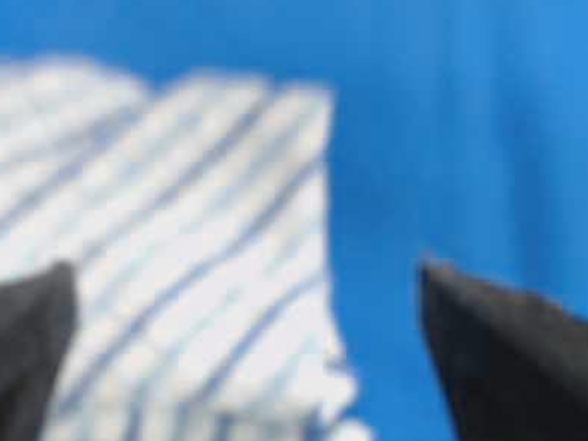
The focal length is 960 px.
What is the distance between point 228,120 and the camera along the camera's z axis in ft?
1.048

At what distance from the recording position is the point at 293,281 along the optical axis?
0.285 meters

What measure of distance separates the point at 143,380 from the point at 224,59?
0.458ft

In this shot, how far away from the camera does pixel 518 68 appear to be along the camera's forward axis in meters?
0.360

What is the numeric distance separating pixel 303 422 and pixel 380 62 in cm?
14.8

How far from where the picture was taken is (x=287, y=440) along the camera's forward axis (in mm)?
274

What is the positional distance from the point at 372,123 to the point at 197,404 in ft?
0.422

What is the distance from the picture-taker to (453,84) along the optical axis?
0.355m

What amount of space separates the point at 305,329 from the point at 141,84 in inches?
4.96

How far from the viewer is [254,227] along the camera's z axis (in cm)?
29.7

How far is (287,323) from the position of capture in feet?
0.904

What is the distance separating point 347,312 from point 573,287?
2.93 inches

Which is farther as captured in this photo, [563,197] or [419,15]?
[419,15]

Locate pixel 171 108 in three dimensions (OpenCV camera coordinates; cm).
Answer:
(-4.1, -3.8, 32.0)

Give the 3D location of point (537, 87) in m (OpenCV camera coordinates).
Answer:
(0.089, -0.048, 0.356)

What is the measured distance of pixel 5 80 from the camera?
334 mm

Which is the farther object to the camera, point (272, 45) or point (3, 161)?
point (272, 45)

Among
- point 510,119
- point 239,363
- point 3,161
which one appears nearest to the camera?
point 239,363

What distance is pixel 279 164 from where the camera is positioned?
0.309m

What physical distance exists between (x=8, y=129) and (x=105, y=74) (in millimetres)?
47

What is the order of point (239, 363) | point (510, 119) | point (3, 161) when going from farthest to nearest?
point (510, 119), point (3, 161), point (239, 363)

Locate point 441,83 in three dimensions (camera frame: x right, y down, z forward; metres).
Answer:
(0.054, -0.050, 0.355)

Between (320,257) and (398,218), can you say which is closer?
(320,257)
